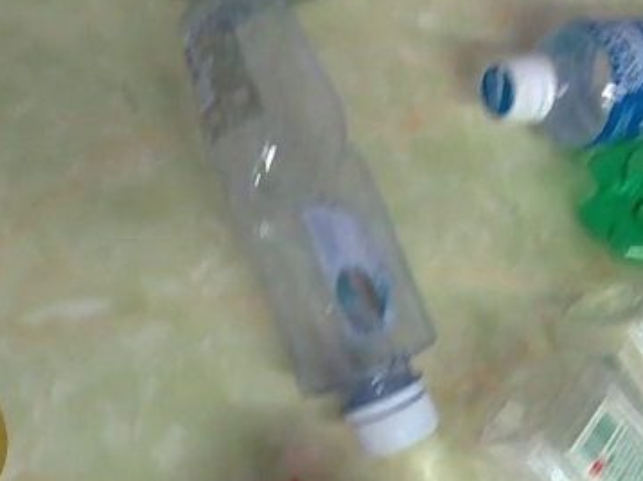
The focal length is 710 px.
> Measured from the camera's view, what's the offset of the white cap @ (x=392, y=422) from the blue label @ (x=640, y=49) in left/right, up/down and forward/back?
12.0 cm left / 14.3 cm down / 7.9 cm back
> Would the robot find the white cap @ (x=392, y=422) too wide for its fingers, which open to 3 cm?
No
